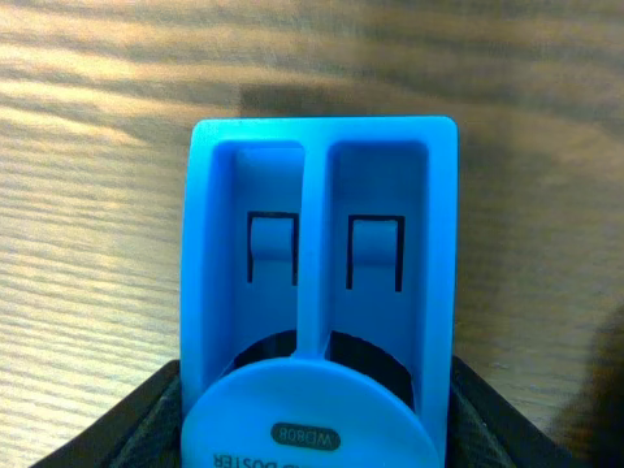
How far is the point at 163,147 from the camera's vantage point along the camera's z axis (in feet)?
0.372

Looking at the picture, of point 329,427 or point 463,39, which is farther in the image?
point 463,39

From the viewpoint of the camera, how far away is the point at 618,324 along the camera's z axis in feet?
0.323

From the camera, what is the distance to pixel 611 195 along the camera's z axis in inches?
3.81

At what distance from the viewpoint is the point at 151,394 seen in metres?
0.075

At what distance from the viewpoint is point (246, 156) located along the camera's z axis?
3.41 inches

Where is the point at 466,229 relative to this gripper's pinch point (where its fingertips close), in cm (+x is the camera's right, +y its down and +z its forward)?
(4.0, -3.5, 0.7)

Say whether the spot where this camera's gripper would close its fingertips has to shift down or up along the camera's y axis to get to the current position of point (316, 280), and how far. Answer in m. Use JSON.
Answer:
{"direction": "up", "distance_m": 0.026}

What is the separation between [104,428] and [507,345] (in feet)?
0.290

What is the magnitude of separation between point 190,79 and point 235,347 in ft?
0.230

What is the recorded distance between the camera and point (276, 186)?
0.086 meters

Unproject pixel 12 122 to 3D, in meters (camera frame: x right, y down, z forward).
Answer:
(-0.087, -0.032, 0.120)

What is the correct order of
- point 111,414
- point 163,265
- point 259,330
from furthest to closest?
point 163,265, point 259,330, point 111,414

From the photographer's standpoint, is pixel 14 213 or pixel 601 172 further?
pixel 14 213

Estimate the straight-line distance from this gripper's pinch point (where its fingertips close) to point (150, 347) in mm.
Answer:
49

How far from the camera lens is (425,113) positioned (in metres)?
0.102

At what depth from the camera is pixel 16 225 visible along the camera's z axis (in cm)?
12.2

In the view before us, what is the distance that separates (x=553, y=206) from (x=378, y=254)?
0.047 m

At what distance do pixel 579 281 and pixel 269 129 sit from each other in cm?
7.9

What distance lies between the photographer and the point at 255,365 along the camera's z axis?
0.249ft

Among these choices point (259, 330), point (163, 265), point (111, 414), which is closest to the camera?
point (111, 414)

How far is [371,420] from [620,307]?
0.068 m

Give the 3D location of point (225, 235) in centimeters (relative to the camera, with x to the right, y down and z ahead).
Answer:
(-1.8, 0.0, 8.6)

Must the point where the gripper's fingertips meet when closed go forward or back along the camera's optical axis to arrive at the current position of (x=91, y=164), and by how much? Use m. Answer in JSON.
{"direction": "forward", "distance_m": 0.022}

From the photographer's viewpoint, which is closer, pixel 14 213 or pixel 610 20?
pixel 610 20

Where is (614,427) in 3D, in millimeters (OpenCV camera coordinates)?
(71, 46, 100)

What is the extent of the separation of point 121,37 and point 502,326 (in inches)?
4.89
